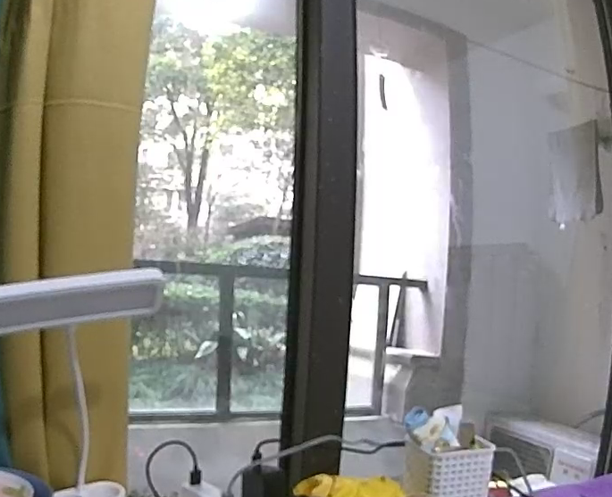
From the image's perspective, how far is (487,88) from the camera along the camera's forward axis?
37.74 inches

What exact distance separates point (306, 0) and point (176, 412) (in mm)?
652

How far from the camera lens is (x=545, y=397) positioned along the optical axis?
1036mm

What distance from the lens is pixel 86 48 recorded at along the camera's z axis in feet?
1.631

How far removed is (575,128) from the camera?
3.632 ft

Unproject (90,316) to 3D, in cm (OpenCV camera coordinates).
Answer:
(-17.2, 5.1, 41.3)

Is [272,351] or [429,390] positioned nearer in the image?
[272,351]

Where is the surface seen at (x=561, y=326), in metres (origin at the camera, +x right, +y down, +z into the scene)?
(0.541, 0.138, 1.057)

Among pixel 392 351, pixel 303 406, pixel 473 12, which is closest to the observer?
pixel 303 406

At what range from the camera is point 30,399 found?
19.71 inches

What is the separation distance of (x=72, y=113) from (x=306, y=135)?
356mm

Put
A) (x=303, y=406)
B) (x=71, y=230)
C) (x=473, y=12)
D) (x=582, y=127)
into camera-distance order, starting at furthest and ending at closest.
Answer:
(x=582, y=127), (x=473, y=12), (x=303, y=406), (x=71, y=230)

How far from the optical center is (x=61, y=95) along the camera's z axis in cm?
49.6

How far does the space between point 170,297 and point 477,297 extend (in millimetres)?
530

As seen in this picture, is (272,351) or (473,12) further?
(473,12)

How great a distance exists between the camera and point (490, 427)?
3.123 ft

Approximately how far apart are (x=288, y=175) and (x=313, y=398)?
32.0 cm

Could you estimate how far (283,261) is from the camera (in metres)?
0.787

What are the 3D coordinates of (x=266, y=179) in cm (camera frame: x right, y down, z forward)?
(-5.4, -9.9, 77.8)

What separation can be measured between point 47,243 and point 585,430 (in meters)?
1.182

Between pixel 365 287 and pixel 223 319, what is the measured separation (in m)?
0.217

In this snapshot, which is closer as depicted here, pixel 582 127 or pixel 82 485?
pixel 82 485

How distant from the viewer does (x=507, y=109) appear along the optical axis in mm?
983
